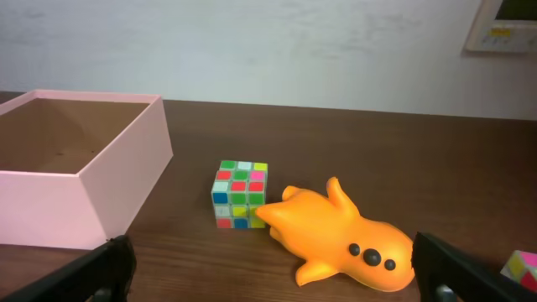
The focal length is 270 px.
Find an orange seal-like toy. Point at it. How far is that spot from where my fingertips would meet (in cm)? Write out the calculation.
Where the fingertips would meet: pixel (265, 250), depth ~ 9.5 cm
Orange seal-like toy: pixel (340, 235), depth ~ 24.6 cm
Ahead = object depth - fingertip depth = 24.6 - 9.5 = 15.1 cm
Right of the fingertips ~ 6.7 cm
Down from the fingertips ~ 4.2 cm
Total distance = sqrt(ahead**2 + right**2 + down**2) = sqrt(15.1**2 + 6.7**2 + 4.2**2) = 17.0 cm
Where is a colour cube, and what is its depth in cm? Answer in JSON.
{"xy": [239, 193], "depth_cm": 28.8}
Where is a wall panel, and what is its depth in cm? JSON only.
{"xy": [503, 26], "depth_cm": 49.4}
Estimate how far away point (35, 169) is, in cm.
39.5
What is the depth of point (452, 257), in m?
0.074
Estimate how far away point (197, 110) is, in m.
0.588
